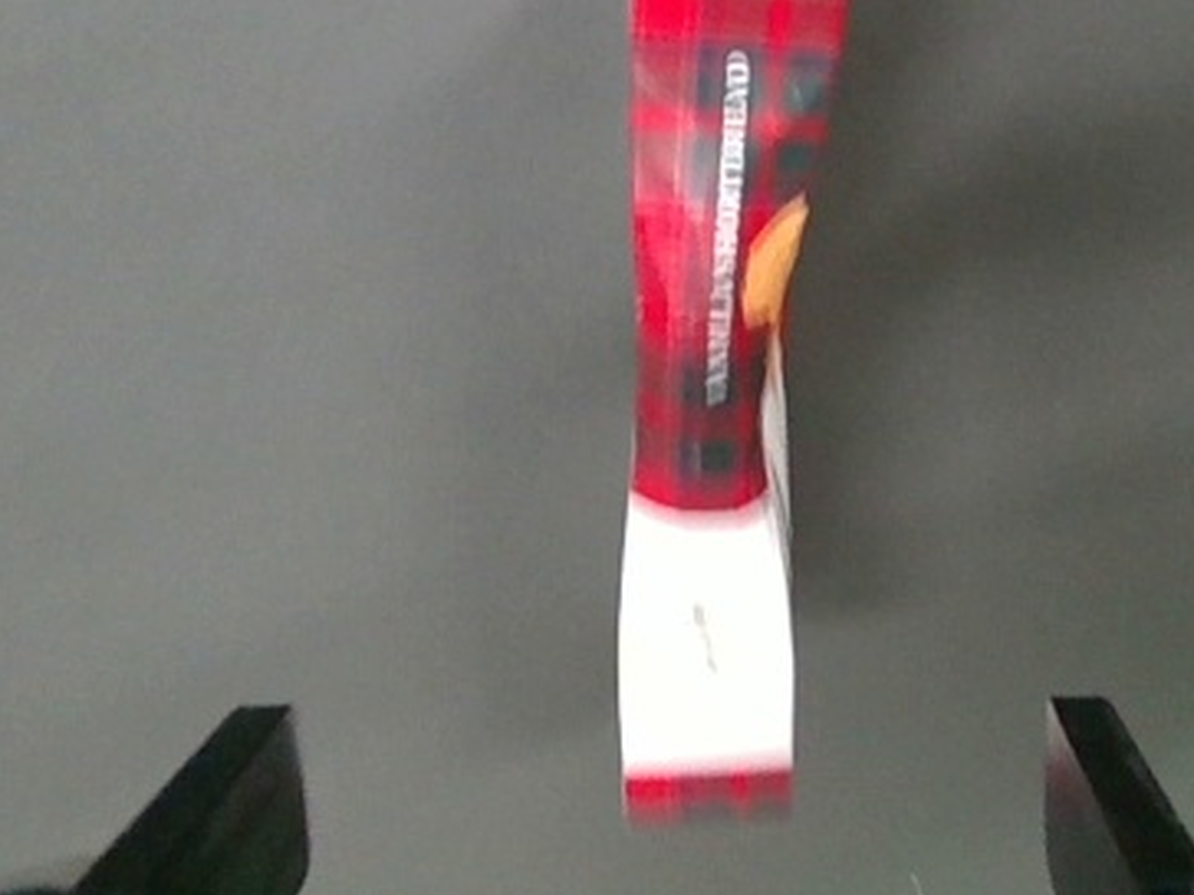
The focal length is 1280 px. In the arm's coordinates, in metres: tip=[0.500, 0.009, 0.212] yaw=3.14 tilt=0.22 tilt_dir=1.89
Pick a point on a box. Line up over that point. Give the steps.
Box: at (725, 320)
Where the gripper would land: (660, 372)
Error right in the image: about 0.014 m
Error up in the image: about 0.011 m
Image right, in the arm's axes = (cos(yaw), sin(yaw)) = (cos(3.14), sin(3.14)) = (-1.000, 0.002)
Image up, in the arm's axes = (-sin(yaw), cos(yaw)) = (-0.002, -1.000)
Move = error right * image right + error up * image up = 0.014 * (-1.000, 0.002) + 0.011 * (-0.002, -1.000) = (-0.014, -0.011) m
Target = tip + move = (0.500, 0.009) + (-0.014, -0.011) = (0.486, -0.002) m
Length of the move = sqrt((-0.014)^2 + (-0.011)^2) = 0.018 m
Already lined up (within 0.02 m)? 0.018 < 0.02, so yes
